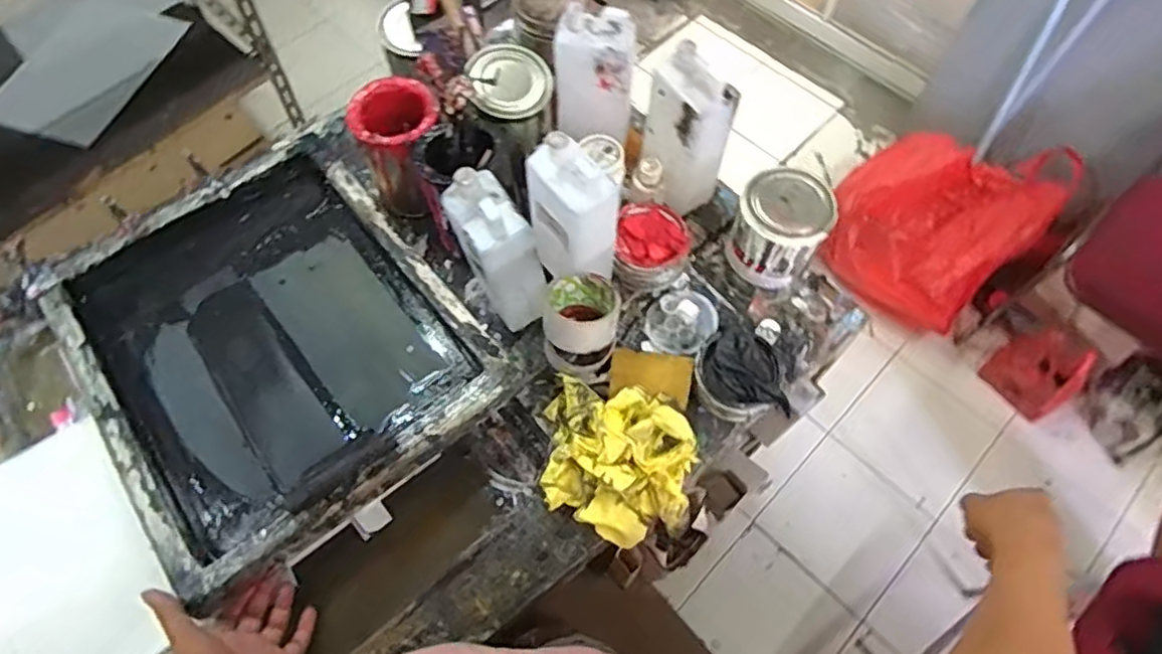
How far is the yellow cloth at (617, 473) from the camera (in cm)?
73.0
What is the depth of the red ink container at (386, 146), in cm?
84.5
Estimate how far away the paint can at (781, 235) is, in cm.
78.6
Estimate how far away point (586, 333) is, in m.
0.737
